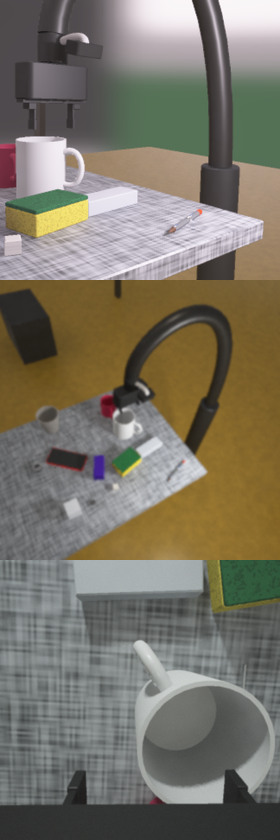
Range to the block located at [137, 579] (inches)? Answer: 8.1 in
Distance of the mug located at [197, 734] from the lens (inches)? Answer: 9.9 in
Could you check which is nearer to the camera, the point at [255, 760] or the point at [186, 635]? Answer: The point at [255, 760]
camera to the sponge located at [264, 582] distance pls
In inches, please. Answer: 7.7 in
